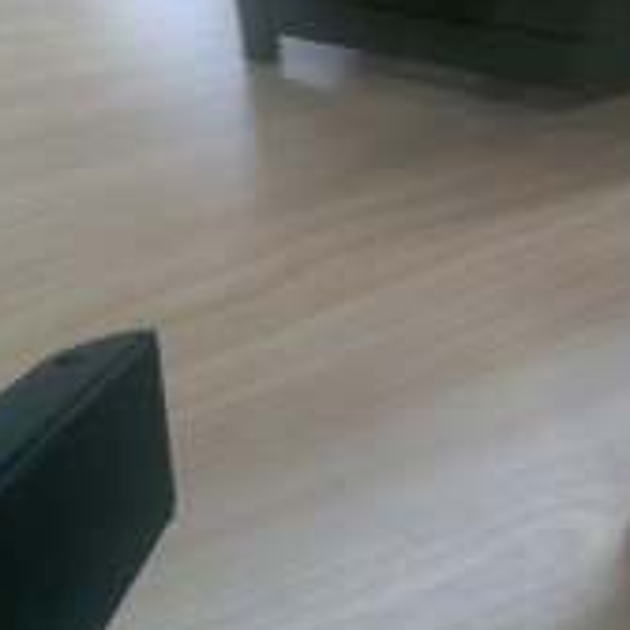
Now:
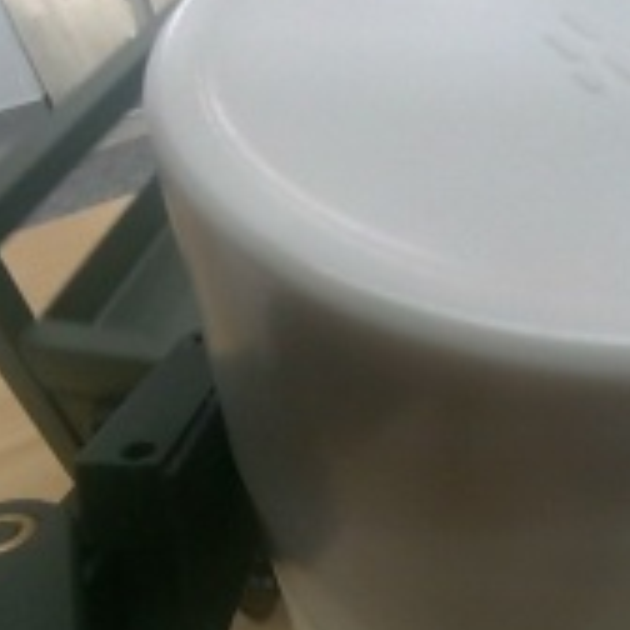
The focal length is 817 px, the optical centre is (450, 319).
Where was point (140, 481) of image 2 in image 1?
moved
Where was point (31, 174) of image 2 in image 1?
out of view
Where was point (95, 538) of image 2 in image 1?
on the gripper
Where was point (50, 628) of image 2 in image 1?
on the gripper
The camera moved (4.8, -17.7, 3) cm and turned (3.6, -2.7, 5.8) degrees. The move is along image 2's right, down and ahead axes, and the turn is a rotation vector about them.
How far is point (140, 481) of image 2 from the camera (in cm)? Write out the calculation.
In image 1: it moved, so can't triangulate
Depth by eye ≈ 7.0 cm
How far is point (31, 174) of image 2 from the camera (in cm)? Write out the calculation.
In image 1: out of view, so can't triangulate
Depth by eye ≈ 21.0 cm
